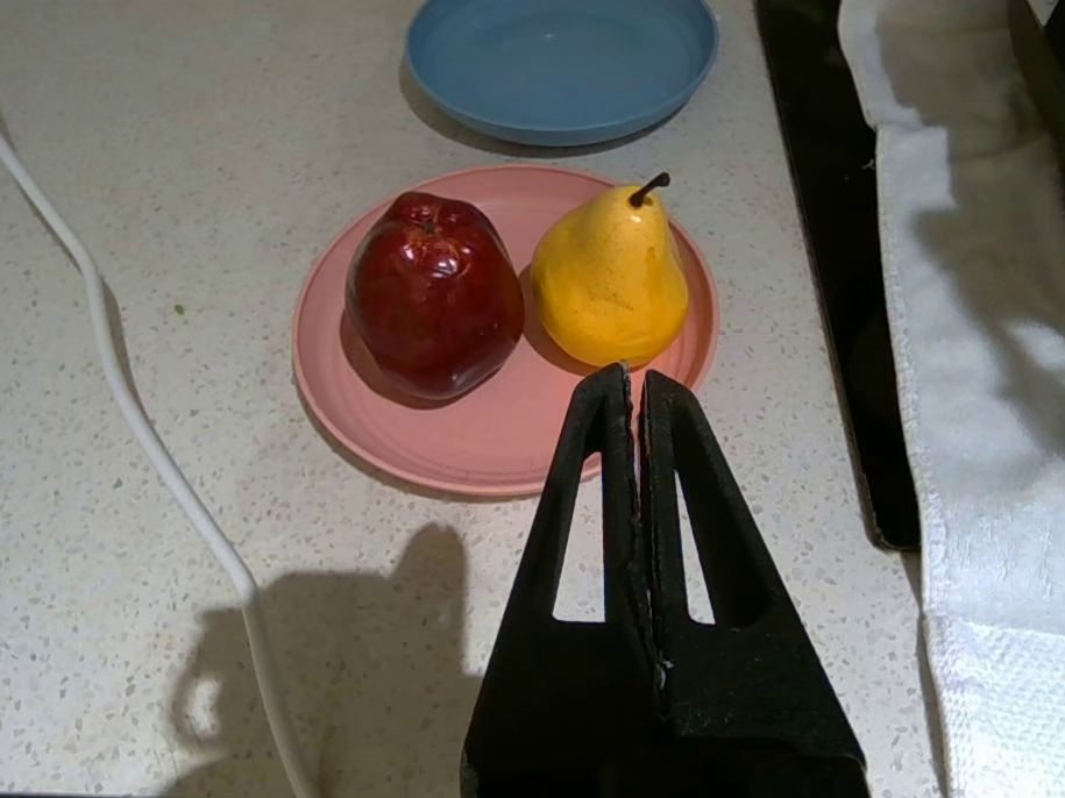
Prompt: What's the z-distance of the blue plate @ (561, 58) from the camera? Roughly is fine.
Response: 51 centimetres from the camera.

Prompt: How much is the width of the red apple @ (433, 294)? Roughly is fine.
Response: Somewhere near 7 centimetres.

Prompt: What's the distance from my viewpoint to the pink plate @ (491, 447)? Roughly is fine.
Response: It's 34 centimetres away.

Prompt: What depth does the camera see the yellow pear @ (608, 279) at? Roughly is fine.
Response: Around 31 centimetres.

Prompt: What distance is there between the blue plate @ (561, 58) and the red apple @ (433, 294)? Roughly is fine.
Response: About 29 centimetres.

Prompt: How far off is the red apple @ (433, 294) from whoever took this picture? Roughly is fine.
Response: Estimated at 30 centimetres.

